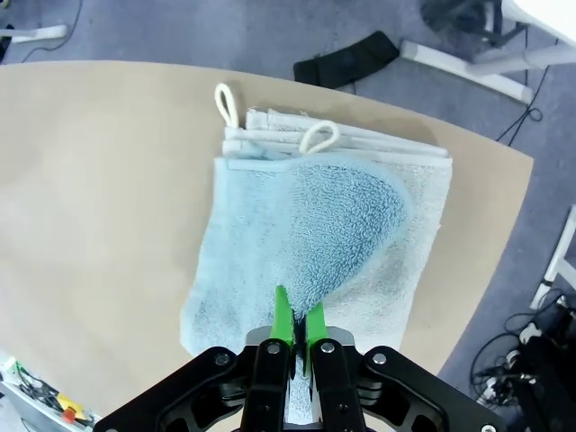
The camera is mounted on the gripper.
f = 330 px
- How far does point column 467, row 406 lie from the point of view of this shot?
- 7.1 cm or so.
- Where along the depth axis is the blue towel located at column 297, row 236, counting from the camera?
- 13.6 cm, roughly.
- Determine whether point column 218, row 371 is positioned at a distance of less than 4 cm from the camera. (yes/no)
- no
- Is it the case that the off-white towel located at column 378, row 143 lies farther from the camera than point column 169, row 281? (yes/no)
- no
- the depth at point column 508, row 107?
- The depth is 94.6 cm.
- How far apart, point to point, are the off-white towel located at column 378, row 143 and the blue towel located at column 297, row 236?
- They're about 12.8 cm apart.
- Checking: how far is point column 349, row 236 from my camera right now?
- Looks like 13.4 cm.
